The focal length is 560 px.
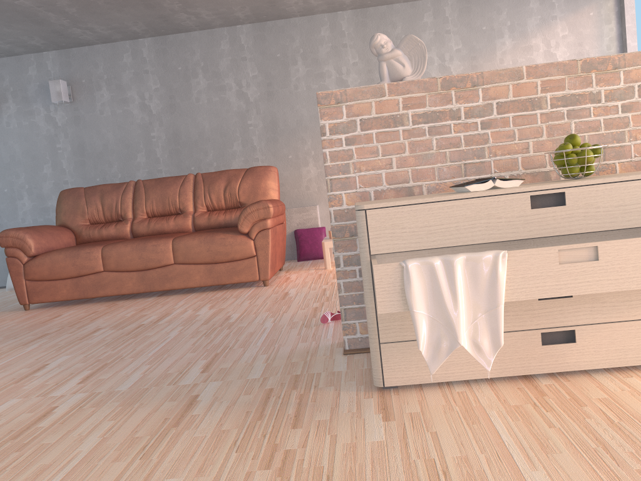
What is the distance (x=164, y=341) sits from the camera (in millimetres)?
2835

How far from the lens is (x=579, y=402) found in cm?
156

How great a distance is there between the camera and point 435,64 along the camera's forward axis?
18.6ft

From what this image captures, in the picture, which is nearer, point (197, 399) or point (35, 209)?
point (197, 399)

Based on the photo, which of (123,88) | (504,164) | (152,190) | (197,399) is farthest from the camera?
(123,88)

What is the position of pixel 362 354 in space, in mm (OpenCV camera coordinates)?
(171, 459, 2242)

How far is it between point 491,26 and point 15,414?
5.34 metres

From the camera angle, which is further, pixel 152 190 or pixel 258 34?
pixel 258 34

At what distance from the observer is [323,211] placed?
5.87 m

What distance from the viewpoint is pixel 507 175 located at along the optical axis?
84.8 inches

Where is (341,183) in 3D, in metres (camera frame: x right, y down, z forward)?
(0.08, -0.23, 2.20)

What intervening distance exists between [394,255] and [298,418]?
62cm

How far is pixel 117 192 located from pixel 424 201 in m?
3.92

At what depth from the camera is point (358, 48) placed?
569cm

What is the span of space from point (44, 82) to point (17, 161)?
0.90 meters

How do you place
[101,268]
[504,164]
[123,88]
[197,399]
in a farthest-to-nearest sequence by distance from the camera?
[123,88] > [101,268] > [504,164] > [197,399]

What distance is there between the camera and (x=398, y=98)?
2.15 metres

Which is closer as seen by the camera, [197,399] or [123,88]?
[197,399]

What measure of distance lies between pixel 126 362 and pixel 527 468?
1855 millimetres

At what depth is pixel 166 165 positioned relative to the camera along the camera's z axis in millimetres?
5937

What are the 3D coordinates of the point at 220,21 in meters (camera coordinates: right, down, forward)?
(-1.01, -2.19, 5.56)

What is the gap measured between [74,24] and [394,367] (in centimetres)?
487

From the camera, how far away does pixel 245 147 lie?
5.86 m
